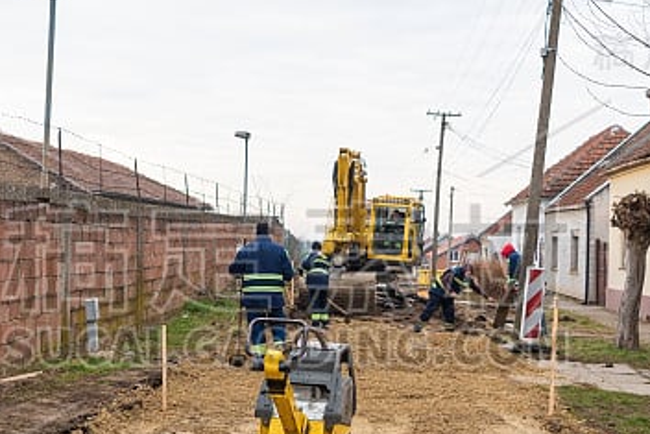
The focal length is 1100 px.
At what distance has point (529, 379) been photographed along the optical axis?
1447cm

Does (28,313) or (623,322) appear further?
(623,322)

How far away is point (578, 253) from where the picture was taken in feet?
124

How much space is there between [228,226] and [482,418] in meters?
20.1

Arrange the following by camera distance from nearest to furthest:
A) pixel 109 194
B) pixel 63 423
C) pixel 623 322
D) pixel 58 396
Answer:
pixel 63 423, pixel 58 396, pixel 623 322, pixel 109 194

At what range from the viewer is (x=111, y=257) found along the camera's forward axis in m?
17.5

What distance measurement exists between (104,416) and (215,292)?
1791 cm

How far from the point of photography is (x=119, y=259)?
18.0m

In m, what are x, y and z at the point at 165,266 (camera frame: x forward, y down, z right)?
(21.94, 1.01, -3.22)

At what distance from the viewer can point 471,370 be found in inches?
601

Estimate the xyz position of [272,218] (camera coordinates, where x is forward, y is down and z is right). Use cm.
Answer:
(4697, 10, -228)

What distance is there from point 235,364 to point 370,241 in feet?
40.4

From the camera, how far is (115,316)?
17.7 meters

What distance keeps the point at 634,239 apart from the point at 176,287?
389 inches

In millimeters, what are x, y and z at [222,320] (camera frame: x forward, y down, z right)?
(22558, 2148, -2131)

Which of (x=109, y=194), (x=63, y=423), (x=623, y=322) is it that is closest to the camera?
(x=63, y=423)

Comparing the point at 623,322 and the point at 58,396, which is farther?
the point at 623,322

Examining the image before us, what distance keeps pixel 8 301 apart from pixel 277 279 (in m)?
3.22

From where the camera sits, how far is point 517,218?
48.0m

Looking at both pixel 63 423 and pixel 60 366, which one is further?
pixel 60 366

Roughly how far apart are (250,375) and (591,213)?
22.8 metres

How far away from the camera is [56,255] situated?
1445cm

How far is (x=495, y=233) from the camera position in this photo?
2135 inches
